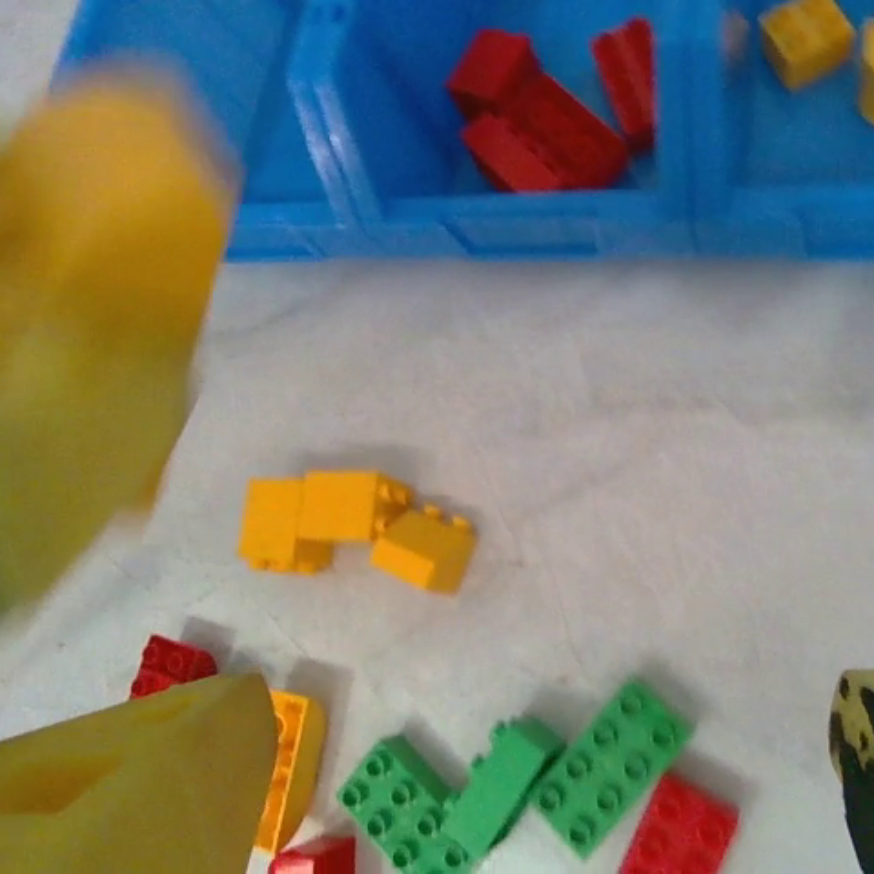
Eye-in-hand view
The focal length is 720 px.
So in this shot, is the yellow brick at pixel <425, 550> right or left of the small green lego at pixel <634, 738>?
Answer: Left.
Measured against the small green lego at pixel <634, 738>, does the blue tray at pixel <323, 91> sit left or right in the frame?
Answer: Left.
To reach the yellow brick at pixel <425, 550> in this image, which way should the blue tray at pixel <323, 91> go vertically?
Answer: Down.
